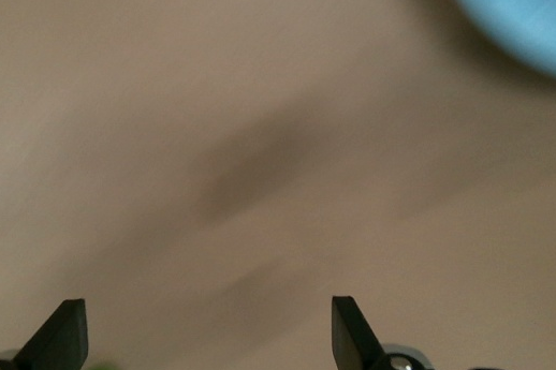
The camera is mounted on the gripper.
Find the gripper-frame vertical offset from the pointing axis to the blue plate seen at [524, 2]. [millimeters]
122 mm up
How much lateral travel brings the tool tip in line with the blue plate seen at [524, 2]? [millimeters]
133 mm to the right
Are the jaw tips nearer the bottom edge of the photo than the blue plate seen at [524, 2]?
yes
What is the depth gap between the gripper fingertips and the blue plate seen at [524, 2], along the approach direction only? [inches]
approximately 0.9 in
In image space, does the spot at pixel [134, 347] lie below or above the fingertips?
below
